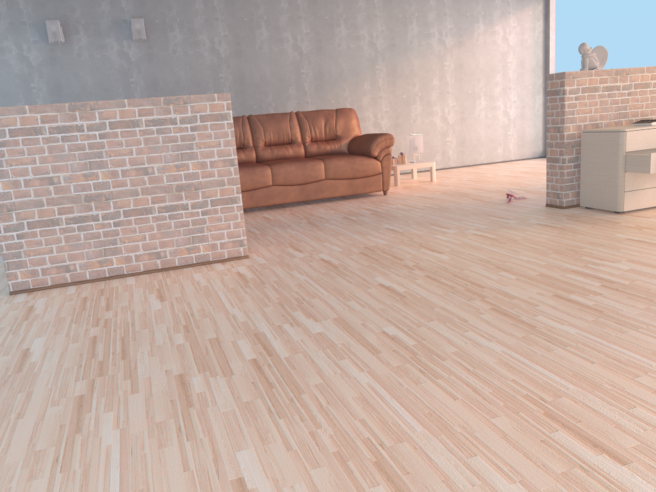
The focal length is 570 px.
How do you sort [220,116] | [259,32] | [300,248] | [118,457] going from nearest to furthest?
[118,457] < [220,116] < [300,248] < [259,32]

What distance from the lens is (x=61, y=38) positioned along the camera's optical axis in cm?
619

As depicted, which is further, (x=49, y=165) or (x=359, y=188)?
(x=359, y=188)

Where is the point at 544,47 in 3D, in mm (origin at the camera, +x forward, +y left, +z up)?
(8459, -3219, 2962)

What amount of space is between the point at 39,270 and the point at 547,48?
305 inches

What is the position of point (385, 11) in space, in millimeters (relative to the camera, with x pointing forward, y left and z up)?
(7541, -761, 3117)

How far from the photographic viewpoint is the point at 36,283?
3.34m

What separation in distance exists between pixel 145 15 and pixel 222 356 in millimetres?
5655

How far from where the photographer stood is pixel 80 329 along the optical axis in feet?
8.56

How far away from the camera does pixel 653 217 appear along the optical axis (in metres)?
3.98

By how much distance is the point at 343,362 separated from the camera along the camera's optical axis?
6.67 feet

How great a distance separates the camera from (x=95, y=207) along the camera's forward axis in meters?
3.37

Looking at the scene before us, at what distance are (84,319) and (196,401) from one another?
119cm

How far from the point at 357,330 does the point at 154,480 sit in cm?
108

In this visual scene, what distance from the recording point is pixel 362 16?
7.45 metres

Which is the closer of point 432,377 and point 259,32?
point 432,377

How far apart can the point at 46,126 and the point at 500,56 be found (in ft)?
22.3

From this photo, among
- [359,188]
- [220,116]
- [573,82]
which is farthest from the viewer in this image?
[359,188]

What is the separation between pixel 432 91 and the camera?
314 inches

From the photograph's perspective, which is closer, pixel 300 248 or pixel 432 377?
pixel 432 377

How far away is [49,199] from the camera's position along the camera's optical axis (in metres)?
3.29

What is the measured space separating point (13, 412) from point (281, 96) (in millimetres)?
5978

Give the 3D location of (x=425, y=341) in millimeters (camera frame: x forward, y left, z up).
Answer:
(2162, -369, -362)
